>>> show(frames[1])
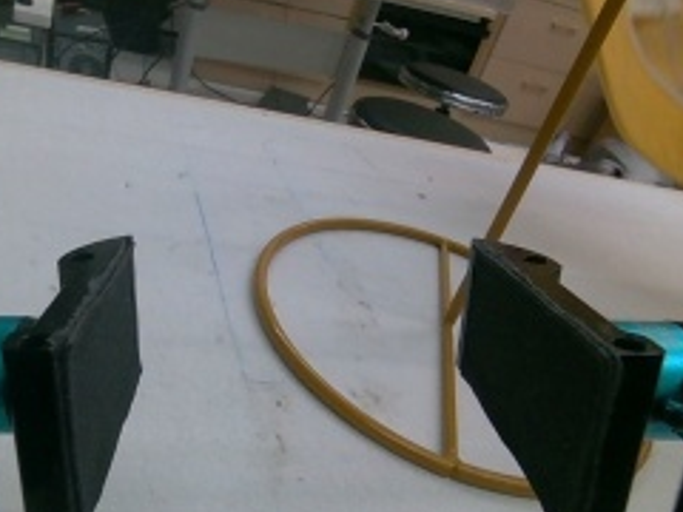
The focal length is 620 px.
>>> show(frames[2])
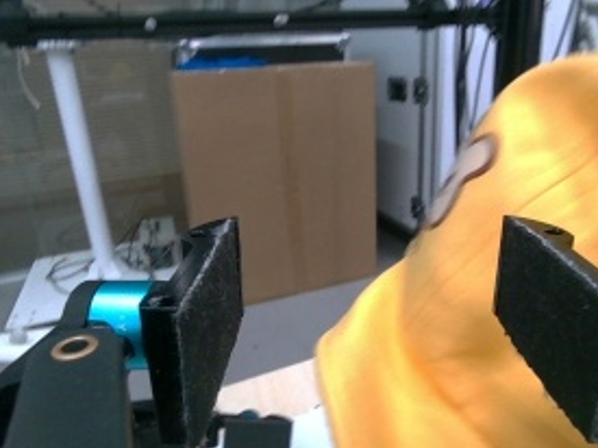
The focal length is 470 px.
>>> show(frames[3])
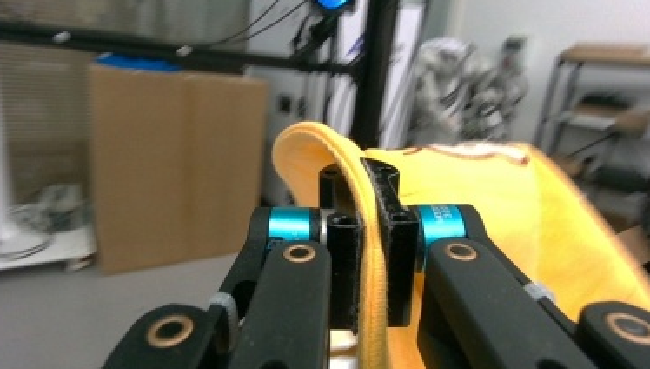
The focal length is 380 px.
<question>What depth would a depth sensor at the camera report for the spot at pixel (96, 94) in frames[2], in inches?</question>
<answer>85.1</answer>
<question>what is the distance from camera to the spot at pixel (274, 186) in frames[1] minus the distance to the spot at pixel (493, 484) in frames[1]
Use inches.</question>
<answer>5.5</answer>
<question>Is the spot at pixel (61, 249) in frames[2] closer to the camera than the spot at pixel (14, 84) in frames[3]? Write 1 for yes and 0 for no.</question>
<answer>0</answer>
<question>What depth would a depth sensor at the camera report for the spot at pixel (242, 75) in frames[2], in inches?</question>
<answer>63.8</answer>
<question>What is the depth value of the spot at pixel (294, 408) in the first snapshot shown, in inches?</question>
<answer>7.9</answer>
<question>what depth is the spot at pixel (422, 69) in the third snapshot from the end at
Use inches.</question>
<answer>74.7</answer>
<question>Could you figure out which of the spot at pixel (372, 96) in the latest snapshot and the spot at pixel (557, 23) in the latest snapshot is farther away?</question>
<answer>spot at pixel (557, 23) in the latest snapshot</answer>
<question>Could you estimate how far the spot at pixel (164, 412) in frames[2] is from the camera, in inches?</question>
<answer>2.9</answer>
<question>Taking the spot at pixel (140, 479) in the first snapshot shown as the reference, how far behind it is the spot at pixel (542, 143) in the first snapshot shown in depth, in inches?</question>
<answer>2.9</answer>
